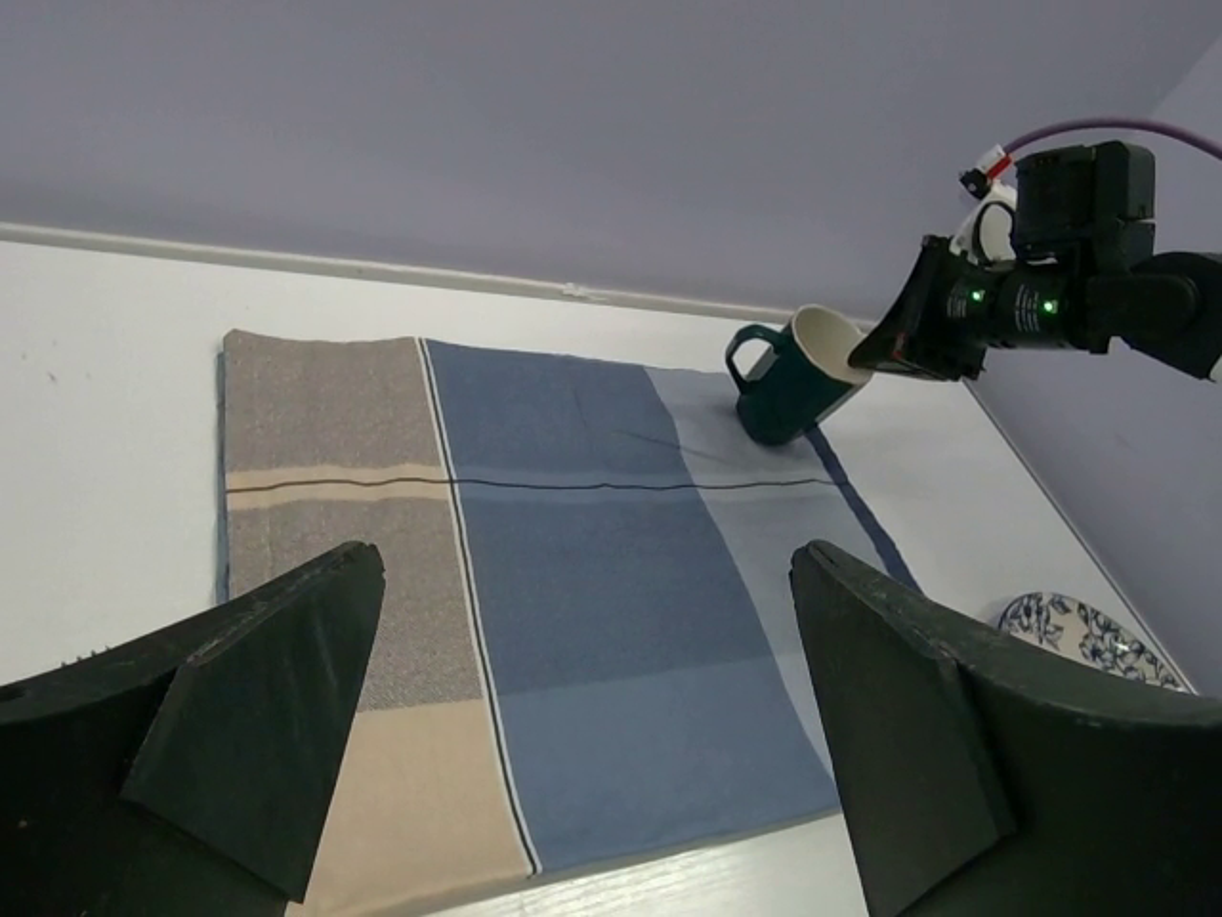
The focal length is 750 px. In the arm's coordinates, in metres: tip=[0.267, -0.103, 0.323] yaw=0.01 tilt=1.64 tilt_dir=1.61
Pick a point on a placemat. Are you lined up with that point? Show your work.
Placemat: pixel (587, 696)
Spot straight below the gripper: (392, 910)
Gap right in the picture ≈ 0.095 m
Gap up in the picture ≈ 0.127 m
Picture right, in the arm's axes = (cos(yaw), sin(yaw)) = (cos(0.01), sin(0.01)) = (1.000, 0.010)
Picture up, in the arm's axes = (-sin(yaw), cos(yaw)) = (-0.010, 1.000)
Move = gap right × picture right + gap up × picture up = 0.095 × (1.000, 0.010) + 0.127 × (-0.010, 1.000) = (0.094, 0.128) m
New position = tip + move = (0.267, -0.103) + (0.094, 0.128) = (0.361, 0.025) m
Length of the move = √(0.094² + 0.128²) = 0.159 m
Lined up (within 0.02 m)? 0.159 ≥ 0.02, so no
